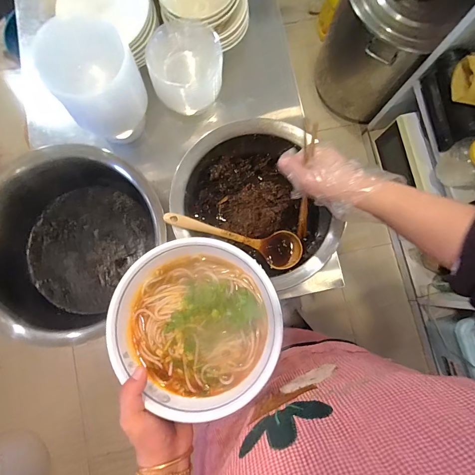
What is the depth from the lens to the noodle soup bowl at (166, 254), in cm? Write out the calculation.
Edge pixels: (193, 237), (193, 424)
Actual span across the view ≈ 21.6 cm
Span in the image = 424 − 237 = 187 px
Focal length ≈ 320 px
Distance = focal length × actual span / span in the image = 320 × 21.6 / 187 = 37.0 cm
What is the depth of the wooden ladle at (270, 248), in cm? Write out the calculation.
Edge pixels: (166, 223), (302, 245)
Actual span across the view ≈ 24.3 cm
Span in the image = √((302 − 166)² + (245 − 223)²) = 138 px
Distance = focal length × actual span / span in the image = 320 × 24.3 / 138 = 56.3 cm
